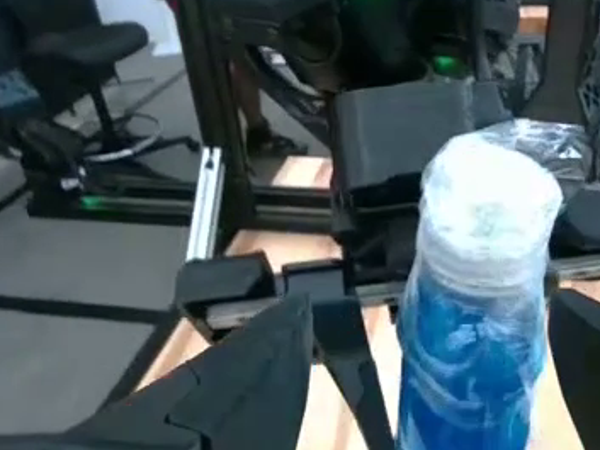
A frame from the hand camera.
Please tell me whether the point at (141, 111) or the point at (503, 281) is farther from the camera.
The point at (141, 111) is farther.
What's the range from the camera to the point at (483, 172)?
12.2 cm from the camera.
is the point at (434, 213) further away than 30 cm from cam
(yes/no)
no
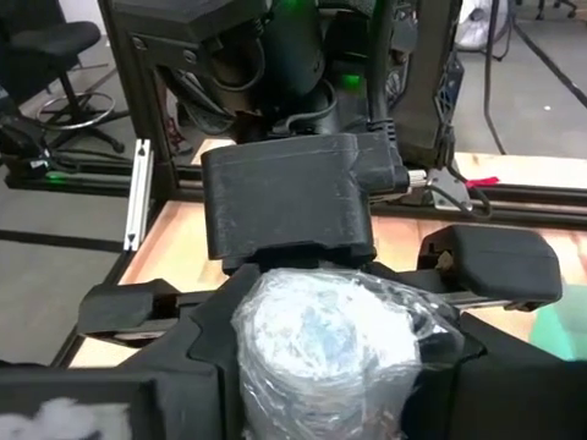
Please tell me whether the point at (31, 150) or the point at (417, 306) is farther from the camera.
The point at (31, 150) is farther.
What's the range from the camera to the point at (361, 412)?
6.6 cm from the camera.
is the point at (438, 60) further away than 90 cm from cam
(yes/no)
no
